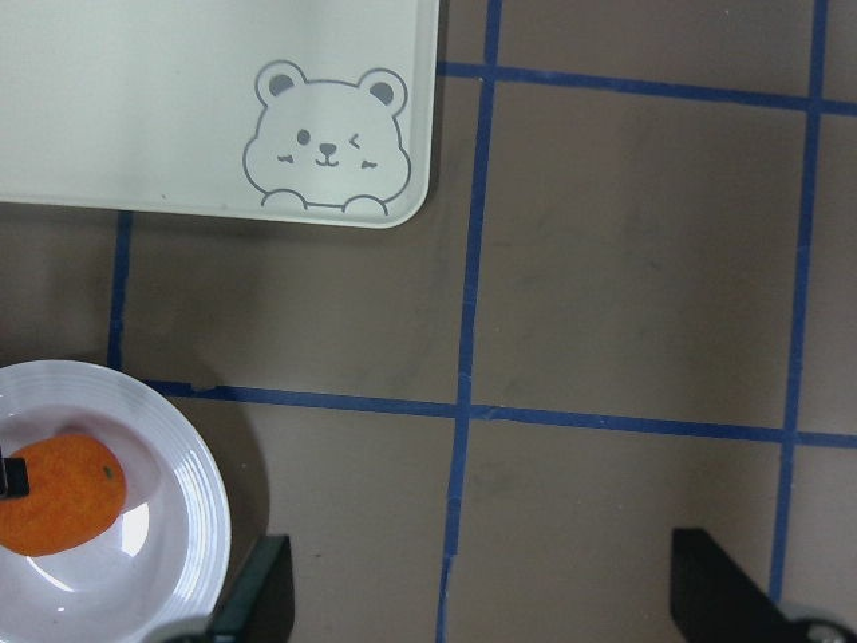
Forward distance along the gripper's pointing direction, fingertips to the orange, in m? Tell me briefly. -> 0.202 meters in the pointing direction.
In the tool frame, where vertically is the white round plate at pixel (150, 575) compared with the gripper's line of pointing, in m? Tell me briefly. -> 0.144 meters down in the wrist view.
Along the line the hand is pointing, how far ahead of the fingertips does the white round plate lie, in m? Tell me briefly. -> Looks like 0.250 meters.
